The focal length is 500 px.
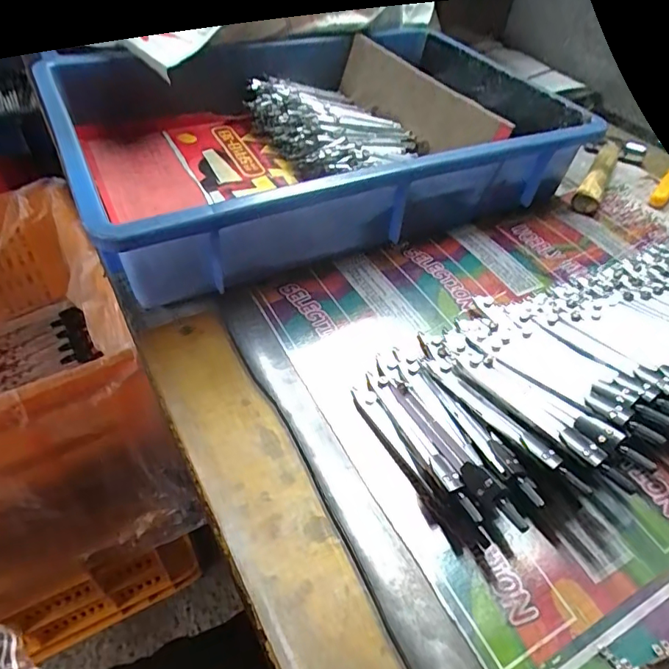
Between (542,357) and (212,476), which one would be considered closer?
(212,476)

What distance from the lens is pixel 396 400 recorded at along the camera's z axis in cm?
30.7

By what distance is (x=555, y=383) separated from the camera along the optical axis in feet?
0.951

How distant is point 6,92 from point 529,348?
92.4 centimetres

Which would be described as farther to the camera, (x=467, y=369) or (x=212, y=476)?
(x=467, y=369)

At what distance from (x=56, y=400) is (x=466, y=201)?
1.342 ft

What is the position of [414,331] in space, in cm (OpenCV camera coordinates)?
(5.7, -0.2, 35.9)

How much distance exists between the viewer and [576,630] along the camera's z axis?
0.233m

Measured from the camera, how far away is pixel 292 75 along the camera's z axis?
51.6 cm

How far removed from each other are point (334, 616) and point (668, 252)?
0.397 meters

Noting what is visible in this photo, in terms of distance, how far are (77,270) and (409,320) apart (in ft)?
1.392

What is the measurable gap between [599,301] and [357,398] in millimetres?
190

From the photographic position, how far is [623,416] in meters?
0.263

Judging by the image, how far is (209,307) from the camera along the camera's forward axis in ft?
1.184

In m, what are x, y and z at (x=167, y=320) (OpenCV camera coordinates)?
(-0.116, -0.010, 0.349)

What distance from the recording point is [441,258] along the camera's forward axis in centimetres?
41.2

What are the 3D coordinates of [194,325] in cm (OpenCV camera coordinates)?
(-9.7, -0.6, 34.8)

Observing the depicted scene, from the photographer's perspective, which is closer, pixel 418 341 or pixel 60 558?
pixel 418 341

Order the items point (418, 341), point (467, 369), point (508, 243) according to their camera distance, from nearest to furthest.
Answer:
point (467, 369), point (418, 341), point (508, 243)

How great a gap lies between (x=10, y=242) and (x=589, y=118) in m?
0.719

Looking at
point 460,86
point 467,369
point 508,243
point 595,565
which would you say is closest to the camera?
point 595,565

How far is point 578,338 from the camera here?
12.96 inches

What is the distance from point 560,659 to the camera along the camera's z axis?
0.224 metres
